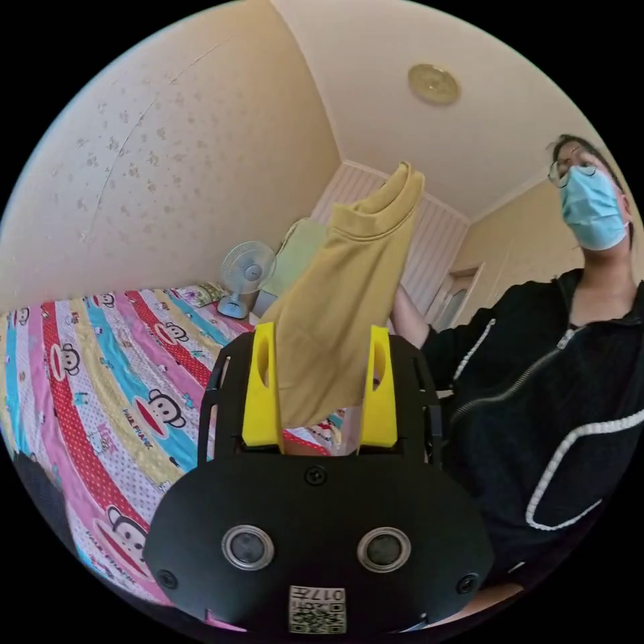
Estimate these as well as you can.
Guess how far the small fan at (245, 275) is from the lens. Answer in m. A rough figure will do. Answer: Roughly 1.2 meters
What's the z-distance of the green cushion at (298, 254) from the camera, in m? A rough figure will do. Answer: Roughly 2.1 meters
Could you tell me how far apart the small fan at (245, 275) and the green cushion at (298, 254) really are, in m? A rough figure will do. Answer: Roughly 1.1 meters
How far is the point at (190, 298) away from the point at (370, 177), in m? A rough figure will do. Answer: Roughly 2.7 meters
does the point at (190, 298) sit closer to the lens than the point at (159, 334) does
(Y/N) Answer: N
I need the actual distance from the point at (299, 237) to the point at (159, 334), not the on-screen one. Answer in m. A rough figure will do. Answer: Roughly 1.9 meters
